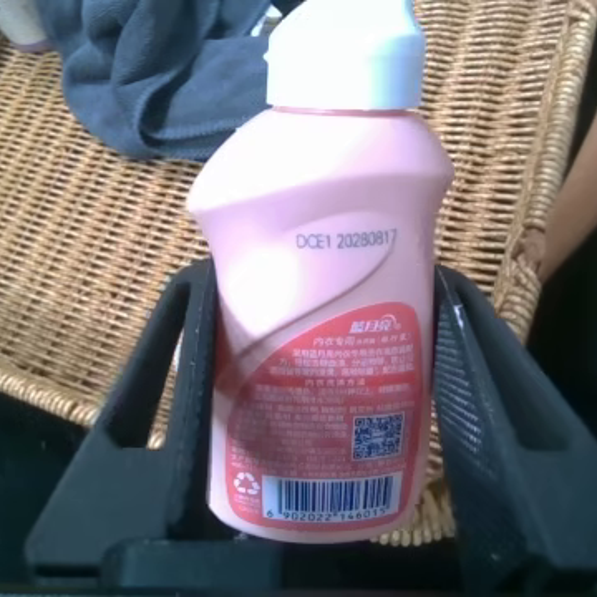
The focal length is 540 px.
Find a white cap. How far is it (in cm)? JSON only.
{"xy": [345, 58], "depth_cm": 9.2}
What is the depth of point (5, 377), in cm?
21.1
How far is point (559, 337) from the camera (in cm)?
22.3
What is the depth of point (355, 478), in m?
0.113
